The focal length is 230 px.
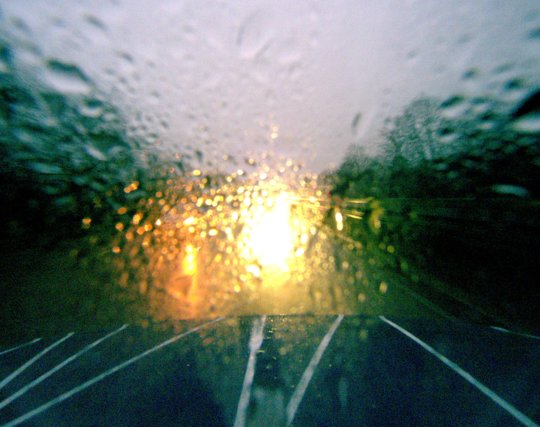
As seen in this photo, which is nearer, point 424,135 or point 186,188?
point 424,135

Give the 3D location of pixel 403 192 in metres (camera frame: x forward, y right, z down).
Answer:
(37.46, 21.53, -3.54)

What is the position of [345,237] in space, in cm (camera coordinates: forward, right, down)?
(871, 282, 85)

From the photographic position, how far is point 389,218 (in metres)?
8.09

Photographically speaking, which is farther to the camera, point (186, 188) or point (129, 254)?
point (186, 188)

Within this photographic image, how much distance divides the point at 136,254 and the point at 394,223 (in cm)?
814

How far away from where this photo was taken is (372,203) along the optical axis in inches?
337

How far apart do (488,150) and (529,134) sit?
9.03 feet

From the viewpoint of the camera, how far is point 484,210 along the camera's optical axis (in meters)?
4.18

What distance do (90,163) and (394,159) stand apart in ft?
145

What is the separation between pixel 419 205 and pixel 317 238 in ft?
12.8

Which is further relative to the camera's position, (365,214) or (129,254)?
(365,214)

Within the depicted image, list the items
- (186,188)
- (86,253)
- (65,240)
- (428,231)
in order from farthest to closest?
(186,188), (65,240), (86,253), (428,231)

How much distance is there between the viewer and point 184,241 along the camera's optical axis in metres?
9.73

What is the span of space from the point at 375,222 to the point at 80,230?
17.7 m

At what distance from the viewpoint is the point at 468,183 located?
2677cm

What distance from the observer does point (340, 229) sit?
34.3ft

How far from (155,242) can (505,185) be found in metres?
27.8

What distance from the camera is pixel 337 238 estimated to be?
896 centimetres

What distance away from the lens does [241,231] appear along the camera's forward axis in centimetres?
1164

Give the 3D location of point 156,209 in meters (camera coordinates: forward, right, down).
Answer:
(27.55, -13.81, -0.53)

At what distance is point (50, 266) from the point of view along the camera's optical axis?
21.5 feet

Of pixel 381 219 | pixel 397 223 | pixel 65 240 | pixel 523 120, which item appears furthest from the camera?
pixel 523 120
